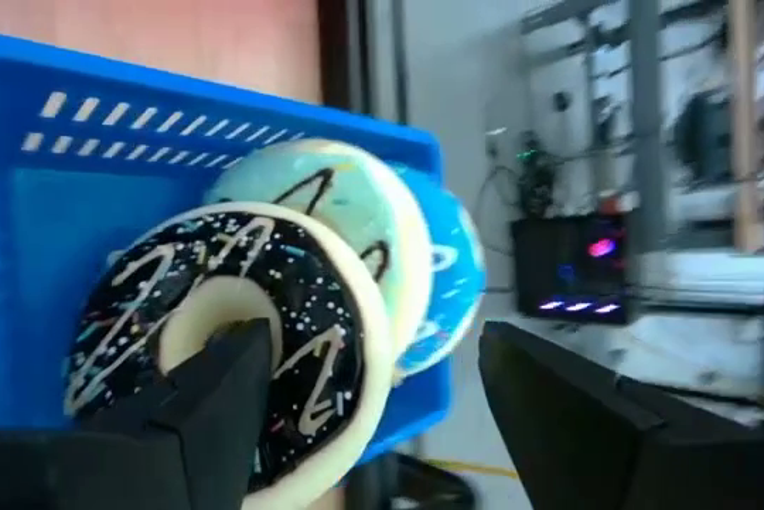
Query: Find a pale blue donut and give the pixel. (Use 'NOT_FOUND' if it's out of view.)
Result: 378,213
Query: Describe the move, relative to the hand, that would put the fingertips at the dark-iced donut at 297,319. (Unit: meters)
(Use 'NOT_FOUND' if it's out of view.)
Result: 0.018 m to the left, 0.006 m up, 0.002 m back
